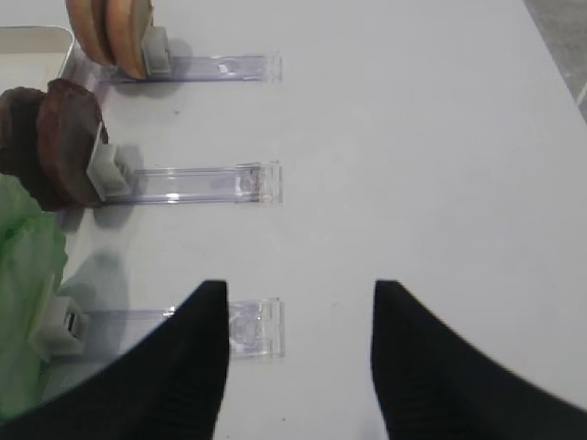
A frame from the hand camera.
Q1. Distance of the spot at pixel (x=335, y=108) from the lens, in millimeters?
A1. The depth is 458 millimeters.

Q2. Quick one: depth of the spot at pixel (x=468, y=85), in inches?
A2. It's roughly 18.7 inches from the lens.

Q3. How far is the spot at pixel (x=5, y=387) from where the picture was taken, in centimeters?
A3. Depth: 25.8 centimeters.

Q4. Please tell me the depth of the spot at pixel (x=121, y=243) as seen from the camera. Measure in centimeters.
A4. Roughly 37.8 centimeters from the viewpoint.

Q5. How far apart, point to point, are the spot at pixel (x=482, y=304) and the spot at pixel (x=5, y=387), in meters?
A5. Approximately 0.290 meters.

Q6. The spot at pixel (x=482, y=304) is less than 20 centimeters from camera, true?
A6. no

